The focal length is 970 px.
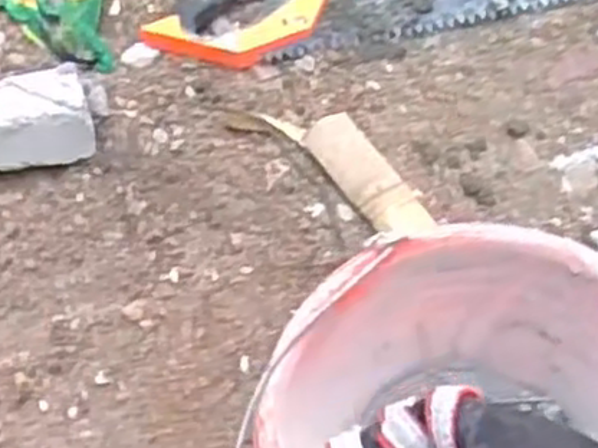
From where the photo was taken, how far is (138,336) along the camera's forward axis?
73.0 centimetres

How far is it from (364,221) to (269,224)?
7.4 centimetres

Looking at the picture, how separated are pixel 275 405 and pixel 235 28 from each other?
426 millimetres

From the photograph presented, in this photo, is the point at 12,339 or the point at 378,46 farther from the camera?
the point at 378,46

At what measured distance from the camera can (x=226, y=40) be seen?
33.00 inches

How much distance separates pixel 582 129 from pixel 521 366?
22.2 centimetres

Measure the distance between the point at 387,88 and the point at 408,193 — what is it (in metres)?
0.115

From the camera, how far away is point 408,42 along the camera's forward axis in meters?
0.843

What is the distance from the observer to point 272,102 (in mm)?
820

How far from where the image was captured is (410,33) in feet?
2.780

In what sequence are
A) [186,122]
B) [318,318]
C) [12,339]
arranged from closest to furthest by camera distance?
[318,318] < [12,339] < [186,122]

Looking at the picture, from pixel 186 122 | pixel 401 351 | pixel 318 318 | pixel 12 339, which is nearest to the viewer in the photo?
pixel 318 318

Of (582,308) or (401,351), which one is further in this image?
(401,351)

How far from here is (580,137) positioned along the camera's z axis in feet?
2.584

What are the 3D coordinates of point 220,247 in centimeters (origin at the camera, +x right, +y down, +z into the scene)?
(-6.1, 1.9, 75.8)

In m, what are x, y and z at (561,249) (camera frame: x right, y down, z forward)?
(0.150, 0.014, 0.557)

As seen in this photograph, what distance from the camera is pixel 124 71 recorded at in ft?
2.773

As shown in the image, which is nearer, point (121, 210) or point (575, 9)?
point (121, 210)

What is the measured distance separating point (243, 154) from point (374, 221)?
0.402 ft

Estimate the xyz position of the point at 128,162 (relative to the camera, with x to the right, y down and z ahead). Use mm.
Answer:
(-139, -50, 796)

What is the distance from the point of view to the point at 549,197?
0.757 m

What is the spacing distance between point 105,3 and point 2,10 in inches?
3.64

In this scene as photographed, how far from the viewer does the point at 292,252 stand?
0.749 meters
